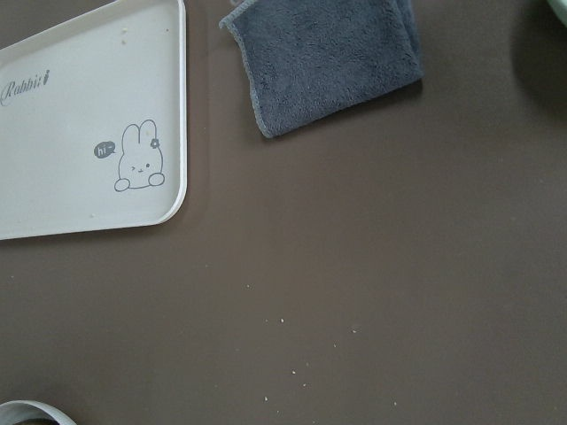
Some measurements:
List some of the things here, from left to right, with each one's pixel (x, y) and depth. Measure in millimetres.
white rabbit tray: [93, 108]; 412 mm
gray cloth: [305, 61]; 307 mm

